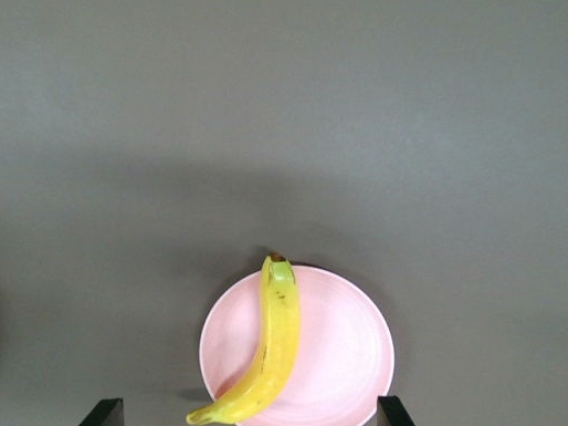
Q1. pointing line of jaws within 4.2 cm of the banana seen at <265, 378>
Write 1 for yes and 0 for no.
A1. 0

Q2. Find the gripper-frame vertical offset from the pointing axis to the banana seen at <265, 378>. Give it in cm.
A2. down by 9.4

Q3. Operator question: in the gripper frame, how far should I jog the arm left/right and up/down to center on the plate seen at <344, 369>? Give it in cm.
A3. right by 8.1 and down by 9.8

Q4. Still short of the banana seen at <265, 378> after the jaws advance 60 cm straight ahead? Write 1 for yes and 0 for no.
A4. 0

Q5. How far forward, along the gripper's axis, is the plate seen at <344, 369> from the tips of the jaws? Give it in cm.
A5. 27.1

